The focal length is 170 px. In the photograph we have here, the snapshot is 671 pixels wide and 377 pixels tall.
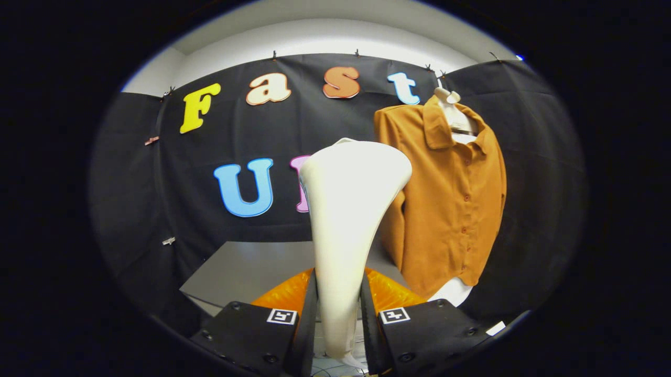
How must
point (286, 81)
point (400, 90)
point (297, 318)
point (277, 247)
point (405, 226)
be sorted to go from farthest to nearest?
point (400, 90), point (286, 81), point (277, 247), point (405, 226), point (297, 318)

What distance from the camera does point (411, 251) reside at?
35.1 cm

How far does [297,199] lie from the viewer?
84.0 cm

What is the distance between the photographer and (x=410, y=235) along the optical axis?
1.147 feet

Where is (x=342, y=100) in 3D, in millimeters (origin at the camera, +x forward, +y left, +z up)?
(767, -17, 573)

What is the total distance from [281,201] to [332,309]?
31.03 inches

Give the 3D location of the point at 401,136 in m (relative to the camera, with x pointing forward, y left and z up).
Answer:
(0.321, -0.129, 0.141)

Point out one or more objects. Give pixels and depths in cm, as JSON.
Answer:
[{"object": "hanging orange-brown button shirt", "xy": [451, 204], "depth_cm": 35.2}]

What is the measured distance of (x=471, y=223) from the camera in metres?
0.360

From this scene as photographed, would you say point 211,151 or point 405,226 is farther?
point 211,151

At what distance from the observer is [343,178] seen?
0.128m

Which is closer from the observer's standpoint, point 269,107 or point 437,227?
point 437,227

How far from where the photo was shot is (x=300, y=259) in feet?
1.363

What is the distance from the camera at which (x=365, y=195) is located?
0.412ft

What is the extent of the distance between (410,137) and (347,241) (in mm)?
307

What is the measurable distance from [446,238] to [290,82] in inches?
40.06

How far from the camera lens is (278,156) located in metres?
0.779

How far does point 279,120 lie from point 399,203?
73.4cm
